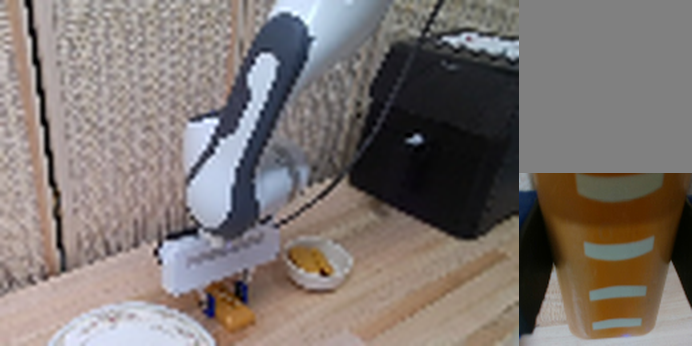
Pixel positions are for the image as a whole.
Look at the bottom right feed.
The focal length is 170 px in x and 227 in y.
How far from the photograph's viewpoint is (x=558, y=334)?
125 mm

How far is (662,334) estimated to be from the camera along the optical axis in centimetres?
13.6

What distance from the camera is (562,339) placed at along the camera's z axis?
0.128 meters

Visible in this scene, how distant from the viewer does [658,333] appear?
0.443ft

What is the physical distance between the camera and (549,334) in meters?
0.125

